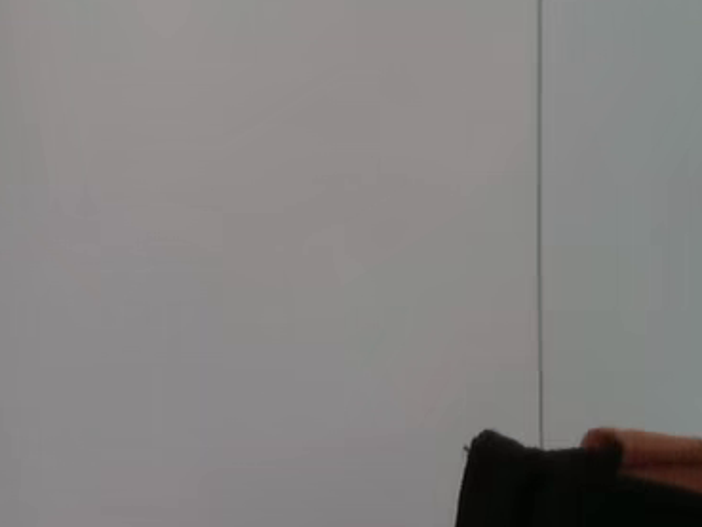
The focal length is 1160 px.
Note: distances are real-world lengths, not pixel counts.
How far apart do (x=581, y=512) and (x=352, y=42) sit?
1.029ft

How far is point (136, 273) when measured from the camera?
17.13 inches

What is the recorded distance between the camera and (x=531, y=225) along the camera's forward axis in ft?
1.910

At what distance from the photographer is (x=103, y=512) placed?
0.421 metres

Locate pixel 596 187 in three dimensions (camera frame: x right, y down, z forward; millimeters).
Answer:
(130, -40, 617)

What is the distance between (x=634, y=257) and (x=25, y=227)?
0.352 metres

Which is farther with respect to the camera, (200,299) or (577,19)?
(577,19)

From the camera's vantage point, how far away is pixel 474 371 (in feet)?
1.802

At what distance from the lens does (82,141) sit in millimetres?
424

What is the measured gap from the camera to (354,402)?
1.639ft

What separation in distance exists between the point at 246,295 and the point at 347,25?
0.131 m

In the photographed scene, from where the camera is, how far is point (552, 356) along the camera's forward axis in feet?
1.924

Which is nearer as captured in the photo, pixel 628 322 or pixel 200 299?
pixel 200 299

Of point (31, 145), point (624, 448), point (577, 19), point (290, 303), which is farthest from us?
point (577, 19)

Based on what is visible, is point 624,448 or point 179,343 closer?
point 624,448

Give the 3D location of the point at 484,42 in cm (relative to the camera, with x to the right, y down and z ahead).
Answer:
(6.4, -10.7, 56.5)

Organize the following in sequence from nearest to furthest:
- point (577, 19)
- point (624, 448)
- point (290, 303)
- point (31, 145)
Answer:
point (624, 448) → point (31, 145) → point (290, 303) → point (577, 19)

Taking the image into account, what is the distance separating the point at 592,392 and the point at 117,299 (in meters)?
0.281

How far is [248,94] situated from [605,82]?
0.779 ft

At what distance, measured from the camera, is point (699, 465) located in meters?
0.245

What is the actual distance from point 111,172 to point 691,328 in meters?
0.378

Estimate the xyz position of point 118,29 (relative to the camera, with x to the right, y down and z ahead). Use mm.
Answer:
(-87, -88, 436)

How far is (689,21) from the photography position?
0.683 meters
